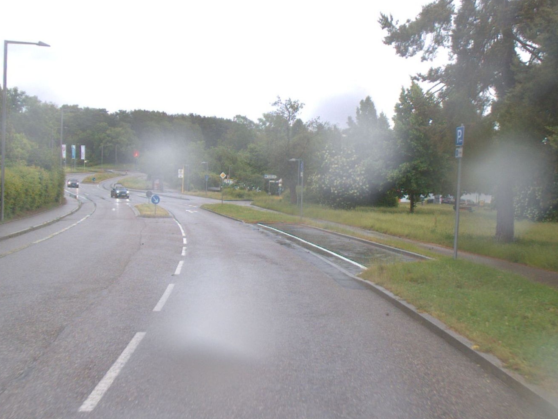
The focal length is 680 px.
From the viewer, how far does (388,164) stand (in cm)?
5133

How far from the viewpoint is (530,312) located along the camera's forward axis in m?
8.88

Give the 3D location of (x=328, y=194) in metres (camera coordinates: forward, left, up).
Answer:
(51.00, -3.68, 1.09)

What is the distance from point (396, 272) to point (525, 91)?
19.9 feet

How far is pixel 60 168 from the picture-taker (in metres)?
60.8

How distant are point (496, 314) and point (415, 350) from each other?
2321 millimetres

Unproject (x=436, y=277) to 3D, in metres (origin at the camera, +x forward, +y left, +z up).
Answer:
(12.08, -2.79, -1.14)

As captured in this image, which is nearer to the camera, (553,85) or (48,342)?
(48,342)

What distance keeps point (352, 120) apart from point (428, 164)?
14214 mm

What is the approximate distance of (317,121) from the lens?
56.3 metres

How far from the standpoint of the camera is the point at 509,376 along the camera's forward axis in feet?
19.0

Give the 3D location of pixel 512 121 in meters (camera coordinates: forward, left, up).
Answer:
(14.91, -5.14, 1.85)

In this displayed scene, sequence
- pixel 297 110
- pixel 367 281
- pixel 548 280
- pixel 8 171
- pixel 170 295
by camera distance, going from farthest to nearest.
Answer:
pixel 297 110
pixel 8 171
pixel 548 280
pixel 367 281
pixel 170 295

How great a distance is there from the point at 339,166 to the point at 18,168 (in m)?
21.5

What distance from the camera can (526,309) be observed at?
30.5ft

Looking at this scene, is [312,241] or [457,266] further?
[312,241]

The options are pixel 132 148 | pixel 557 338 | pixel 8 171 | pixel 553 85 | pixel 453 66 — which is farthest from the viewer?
pixel 132 148

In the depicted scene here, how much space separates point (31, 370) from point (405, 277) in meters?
7.28

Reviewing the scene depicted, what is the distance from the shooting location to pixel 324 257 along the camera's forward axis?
17.6 m

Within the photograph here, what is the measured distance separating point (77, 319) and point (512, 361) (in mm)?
5414

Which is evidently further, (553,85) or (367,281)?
(553,85)

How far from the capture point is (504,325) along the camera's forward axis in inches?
307

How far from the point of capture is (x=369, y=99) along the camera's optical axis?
6146 cm
